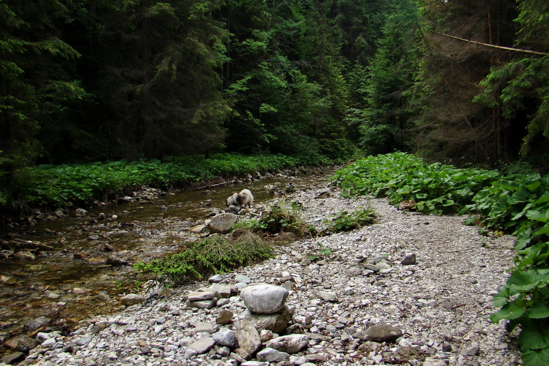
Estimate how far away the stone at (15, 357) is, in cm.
249.2
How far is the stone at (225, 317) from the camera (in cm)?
283.0
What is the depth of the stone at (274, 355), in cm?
228.7
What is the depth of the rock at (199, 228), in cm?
643.8
